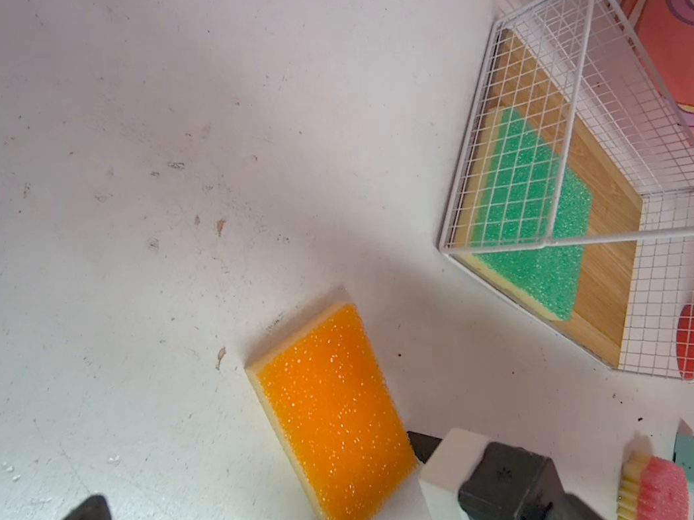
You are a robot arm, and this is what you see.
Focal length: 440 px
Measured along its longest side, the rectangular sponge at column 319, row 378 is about 11.9 centimetres.
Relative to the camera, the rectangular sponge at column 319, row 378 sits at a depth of 25.0 centimetres.
